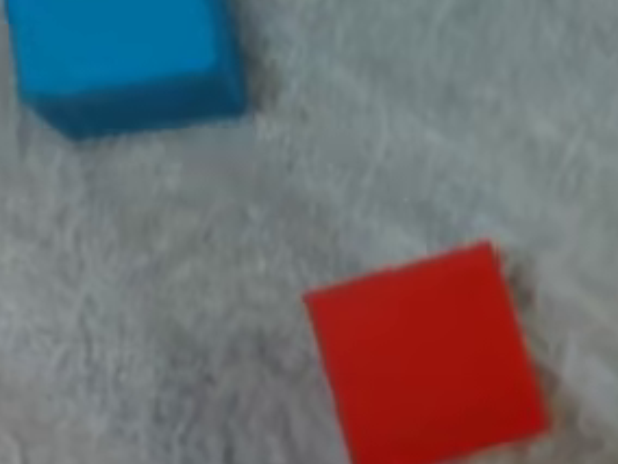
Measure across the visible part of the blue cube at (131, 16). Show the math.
Actual size ≈ 4.8 cm
Opposite edges: (10, 36), (229, 1)
Apparent size = √((229 - 10)² + (36 - 1)²) = 222 px
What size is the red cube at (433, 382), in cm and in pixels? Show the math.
Actual size ≈ 4.2 cm
Opposite edges: (400, 267), (455, 457)
Apparent size = √((455 - 400)² + (457 - 267)²) = 198 px
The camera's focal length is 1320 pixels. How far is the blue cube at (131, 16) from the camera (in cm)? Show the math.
Depth = focal length · actual size / apparent size = 1320 · 4.8 / 222 = 28.5 cm
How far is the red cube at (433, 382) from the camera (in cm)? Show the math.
Depth = focal length · actual size / apparent size = 1320 · 4.2 / 198 = 28.0 cm
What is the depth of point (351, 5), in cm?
29.9
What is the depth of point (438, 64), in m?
0.30
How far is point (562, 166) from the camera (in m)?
0.30
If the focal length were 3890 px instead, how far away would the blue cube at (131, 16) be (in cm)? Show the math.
Depth = focal length · actual size / apparent size = 3890 · 4.8 / 222 = 84.1 cm
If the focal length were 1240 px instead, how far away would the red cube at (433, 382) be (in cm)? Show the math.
Depth = focal length · actual size / apparent size = 1240 · 4.2 / 198 = 26.3 cm
